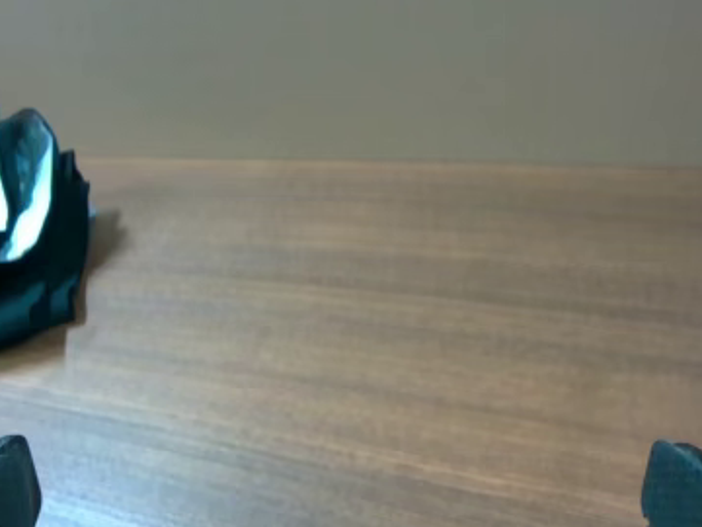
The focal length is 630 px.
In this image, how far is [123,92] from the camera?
2.381 ft

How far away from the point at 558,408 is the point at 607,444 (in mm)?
32

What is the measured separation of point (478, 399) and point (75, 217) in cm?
38.9

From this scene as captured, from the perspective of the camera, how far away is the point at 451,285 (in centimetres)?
45.3

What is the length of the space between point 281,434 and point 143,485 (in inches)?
2.99

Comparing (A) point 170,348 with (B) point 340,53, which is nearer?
(A) point 170,348

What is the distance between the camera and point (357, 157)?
26.42 inches

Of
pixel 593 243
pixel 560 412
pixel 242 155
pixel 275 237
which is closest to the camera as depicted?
pixel 560 412

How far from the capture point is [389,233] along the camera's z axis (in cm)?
53.1

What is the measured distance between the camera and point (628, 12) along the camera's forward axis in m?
0.514

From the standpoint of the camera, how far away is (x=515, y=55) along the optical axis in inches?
22.11

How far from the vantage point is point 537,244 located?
48.4cm

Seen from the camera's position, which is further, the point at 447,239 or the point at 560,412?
the point at 447,239

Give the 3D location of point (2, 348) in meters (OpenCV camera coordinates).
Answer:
(-0.249, 0.060, 0.455)

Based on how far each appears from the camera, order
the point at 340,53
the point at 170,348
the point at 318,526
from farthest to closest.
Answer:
1. the point at 340,53
2. the point at 170,348
3. the point at 318,526

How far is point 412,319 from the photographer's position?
427 millimetres

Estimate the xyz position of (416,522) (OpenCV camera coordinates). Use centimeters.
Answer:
(3.0, 11.9, 29.7)

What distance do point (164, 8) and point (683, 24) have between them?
1.621ft

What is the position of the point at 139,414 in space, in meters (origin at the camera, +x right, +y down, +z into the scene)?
(-0.126, 0.090, 0.381)

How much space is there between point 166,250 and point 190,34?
9.89 inches

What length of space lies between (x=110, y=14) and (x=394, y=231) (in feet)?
1.348

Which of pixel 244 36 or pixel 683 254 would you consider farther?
pixel 244 36

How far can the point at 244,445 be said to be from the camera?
13.73 inches
